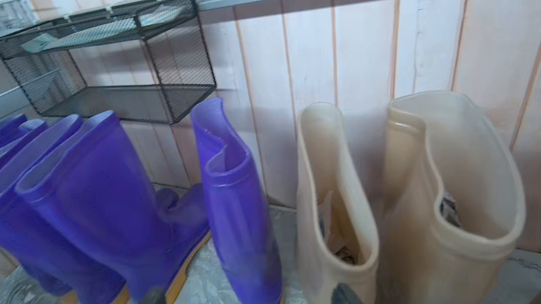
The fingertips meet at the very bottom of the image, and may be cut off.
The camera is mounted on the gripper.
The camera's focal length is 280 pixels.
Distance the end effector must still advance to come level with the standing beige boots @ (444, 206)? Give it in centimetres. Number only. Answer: 7.4
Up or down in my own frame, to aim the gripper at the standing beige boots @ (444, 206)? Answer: down
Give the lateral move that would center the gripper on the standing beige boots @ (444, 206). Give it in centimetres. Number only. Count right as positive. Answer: +11.6
